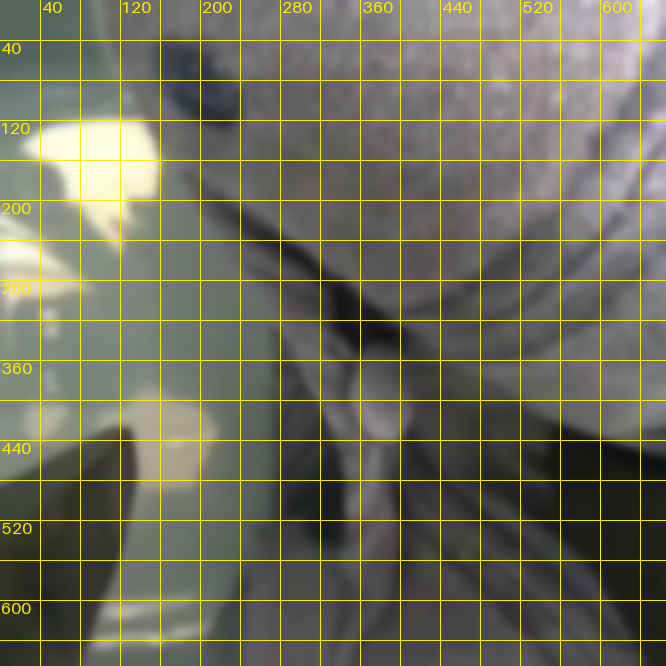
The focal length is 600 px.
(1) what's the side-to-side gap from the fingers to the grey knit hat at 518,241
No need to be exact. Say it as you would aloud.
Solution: One centimetre right.
